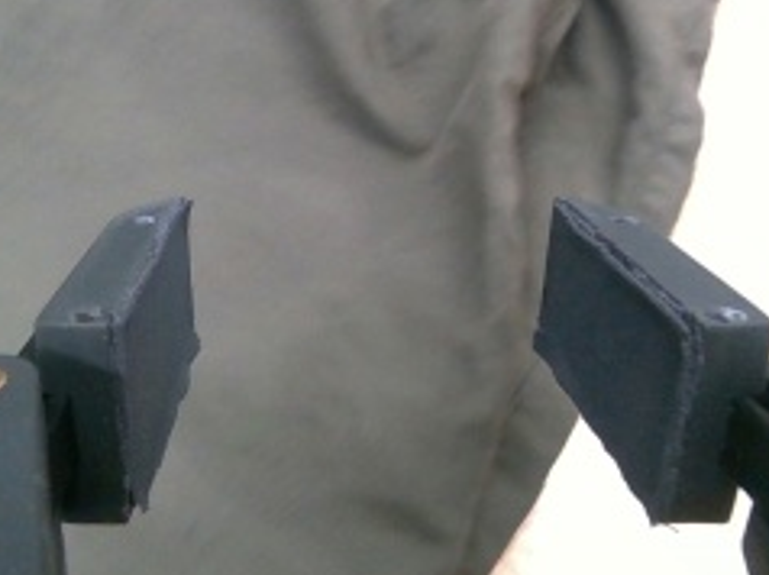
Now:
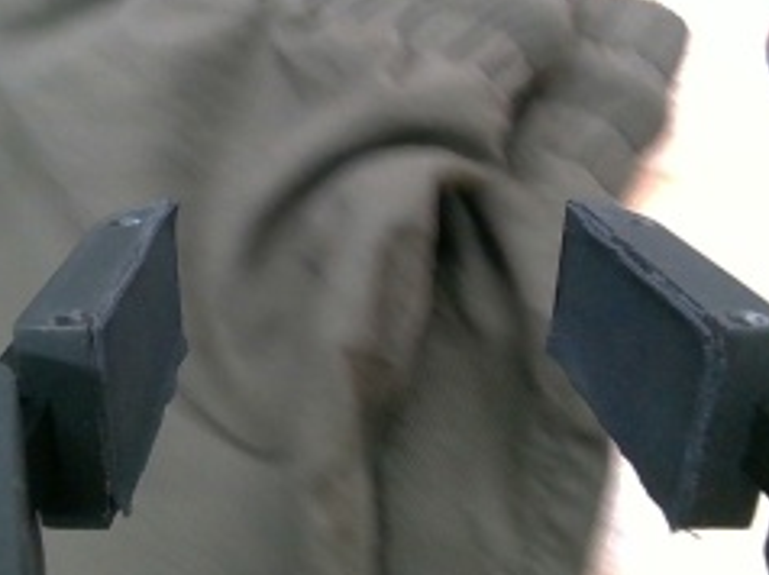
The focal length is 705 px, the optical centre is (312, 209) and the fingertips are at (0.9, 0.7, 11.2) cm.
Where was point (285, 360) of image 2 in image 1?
[438, 72]
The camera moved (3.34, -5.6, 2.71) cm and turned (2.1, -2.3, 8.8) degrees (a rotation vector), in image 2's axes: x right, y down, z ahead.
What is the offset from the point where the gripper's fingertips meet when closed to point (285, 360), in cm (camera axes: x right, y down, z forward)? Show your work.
In image 1: (438, 72)
Lens distortion: small
Without the rotation = (438, 72) rotated by (-2.1, 2.3, -8.8) degrees = (446, 78)
Shift in y = 78 - 360 = -282 px
Pixels from centre = 78 - 209 = -131 px
Depth = (focal length * move down - pixels from centre * move ahead) / shift = (705 * (-5.6) - (-131) * 2.71) / (-282) = (-3948 - (-355.01)) / (-282) = -3592.99 / (-282) = 12.7 cm
Right of the camera = (x - centre x) * depth / focal length = (285 - 312) * 12.7 / 705 = -0.5 cm
Down from the camera = (y - centre y) * depth / focal length = (360 - 209) * 12.7 / 705 = 2.7 cm
From the fingertips = (right, down, depth) - fingertips = (-0.5, 2.7, 12.7) - (0.9, 0.7, 11.2) = (-1.4, 2.0, 1.5) cm
Would the fingertips close on that exact spot? no
